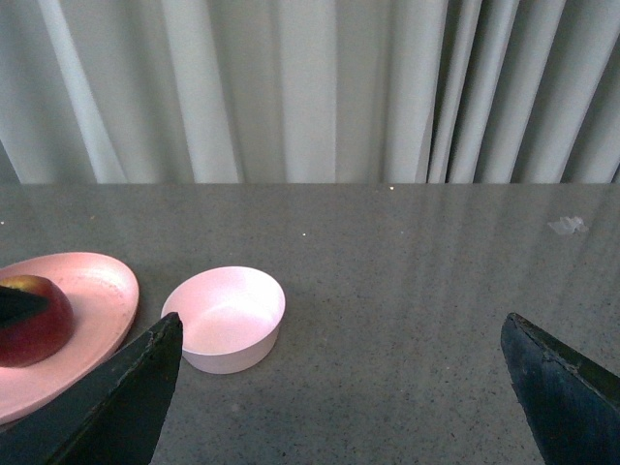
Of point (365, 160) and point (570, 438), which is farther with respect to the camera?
point (365, 160)

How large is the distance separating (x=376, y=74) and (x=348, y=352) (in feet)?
1.461

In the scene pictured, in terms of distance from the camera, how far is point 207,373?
364 millimetres

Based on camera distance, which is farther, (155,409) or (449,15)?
(449,15)

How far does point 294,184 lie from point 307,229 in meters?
0.173

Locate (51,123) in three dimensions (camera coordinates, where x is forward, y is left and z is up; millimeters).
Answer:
(695, 470, 207)

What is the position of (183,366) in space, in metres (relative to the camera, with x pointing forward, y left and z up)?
(0.371, 0.122, -0.125)

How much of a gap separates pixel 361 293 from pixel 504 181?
42.5 cm

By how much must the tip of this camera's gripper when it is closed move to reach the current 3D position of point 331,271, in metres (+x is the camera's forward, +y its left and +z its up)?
(0.393, -0.019, -0.021)

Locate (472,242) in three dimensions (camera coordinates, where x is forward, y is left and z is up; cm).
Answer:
(55.0, -23.2, -0.8)

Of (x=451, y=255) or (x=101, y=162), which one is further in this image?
(x=101, y=162)

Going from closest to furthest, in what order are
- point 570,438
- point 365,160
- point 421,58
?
point 570,438 < point 421,58 < point 365,160

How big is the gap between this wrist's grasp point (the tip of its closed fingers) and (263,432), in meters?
0.260

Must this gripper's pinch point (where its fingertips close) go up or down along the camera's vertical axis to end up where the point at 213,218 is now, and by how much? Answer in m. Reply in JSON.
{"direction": "up", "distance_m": 0.052}

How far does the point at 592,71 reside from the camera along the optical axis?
57.1 cm

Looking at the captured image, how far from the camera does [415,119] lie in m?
0.626

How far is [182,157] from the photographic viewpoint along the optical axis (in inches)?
28.47

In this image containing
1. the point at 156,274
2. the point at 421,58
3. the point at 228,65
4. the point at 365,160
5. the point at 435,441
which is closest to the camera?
the point at 435,441

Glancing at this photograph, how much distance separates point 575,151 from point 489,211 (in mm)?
225

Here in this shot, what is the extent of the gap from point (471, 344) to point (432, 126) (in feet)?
1.267

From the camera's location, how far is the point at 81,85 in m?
0.615

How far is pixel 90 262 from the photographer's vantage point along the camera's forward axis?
0.483 meters

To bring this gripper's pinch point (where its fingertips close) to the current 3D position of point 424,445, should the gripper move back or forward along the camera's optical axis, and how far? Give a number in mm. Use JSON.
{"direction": "forward", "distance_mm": 206}

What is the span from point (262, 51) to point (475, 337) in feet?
1.684

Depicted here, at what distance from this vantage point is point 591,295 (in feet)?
1.488

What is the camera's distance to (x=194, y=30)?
0.568 m

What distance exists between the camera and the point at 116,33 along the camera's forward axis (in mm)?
587
